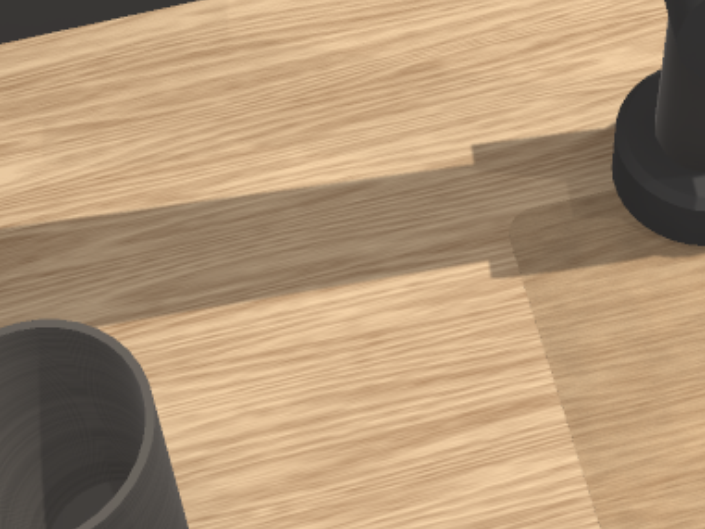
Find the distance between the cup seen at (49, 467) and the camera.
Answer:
53 centimetres.
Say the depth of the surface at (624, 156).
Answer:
57 centimetres.
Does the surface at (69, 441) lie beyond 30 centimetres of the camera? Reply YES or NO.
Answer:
YES.
